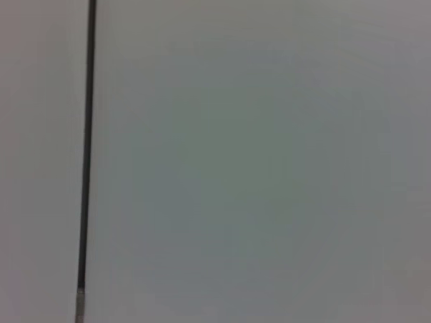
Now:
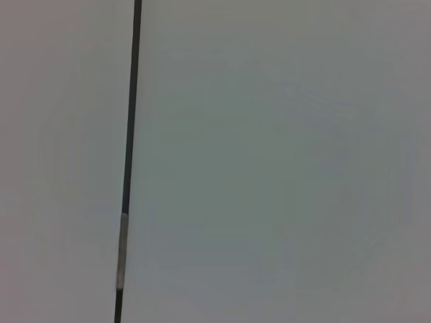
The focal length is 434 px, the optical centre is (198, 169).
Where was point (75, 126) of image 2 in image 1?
[29, 207]
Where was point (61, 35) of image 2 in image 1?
[12, 114]
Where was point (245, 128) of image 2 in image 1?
[206, 199]
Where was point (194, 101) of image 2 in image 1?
[154, 174]
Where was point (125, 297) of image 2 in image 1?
out of view
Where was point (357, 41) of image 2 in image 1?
[308, 111]
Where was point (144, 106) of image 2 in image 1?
[103, 183]
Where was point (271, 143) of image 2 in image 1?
[232, 212]
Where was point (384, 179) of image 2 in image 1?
[339, 241]
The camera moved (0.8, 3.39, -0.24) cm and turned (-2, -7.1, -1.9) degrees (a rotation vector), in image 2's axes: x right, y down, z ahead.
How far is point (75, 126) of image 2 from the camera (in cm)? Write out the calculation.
Match in image 1: (29, 207)
Lens distortion: small
With the camera's turn undone = (29, 207) rotated by (2, 7.1, 1.9) degrees = (88, 186)
Disparity in y = 186 − 126 = 60 px
Pixels from centre = 186 − 169 = 17 px
Depth = (focal length × move down − pixels from centre × move ahead) ÷ disparity = (434 × 3.39 − 17 × (-0.24)) ÷ 60 = (1471.26 − (-4.08)) ÷ 60 = 1475.34 ÷ 60 = 24.6 cm
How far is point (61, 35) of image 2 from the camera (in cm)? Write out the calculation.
Match in image 1: (12, 114)
Lens distortion: small
With the camera's turn undone = (12, 114) rotated by (2, 7.1, 1.9) degrees = (74, 96)
Disparity in y = 96 − 35 = 61 px
Pixels from centre = 96 − 169 = -73 px
Depth = (focal length × move down − pixels from centre × move ahead) ÷ disparity = (434 × 3.39 − (-73) × (-0.24)) ÷ 61 = (1471.26 − 17.52) ÷ 61 = 1453.74 ÷ 61 = 23.8 cm
